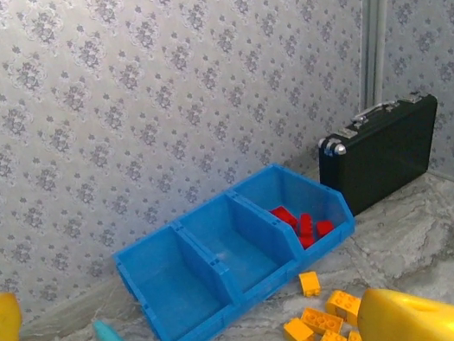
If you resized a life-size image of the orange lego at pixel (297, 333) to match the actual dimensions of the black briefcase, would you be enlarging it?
yes

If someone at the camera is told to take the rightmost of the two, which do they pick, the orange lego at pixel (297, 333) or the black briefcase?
the black briefcase

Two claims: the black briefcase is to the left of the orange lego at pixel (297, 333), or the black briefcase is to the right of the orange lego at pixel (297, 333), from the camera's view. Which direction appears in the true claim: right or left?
right

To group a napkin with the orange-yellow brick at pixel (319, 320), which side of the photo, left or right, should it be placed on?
right

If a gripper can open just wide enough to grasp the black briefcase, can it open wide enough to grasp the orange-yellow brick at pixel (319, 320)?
yes

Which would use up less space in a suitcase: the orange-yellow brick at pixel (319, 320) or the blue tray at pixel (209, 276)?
the orange-yellow brick

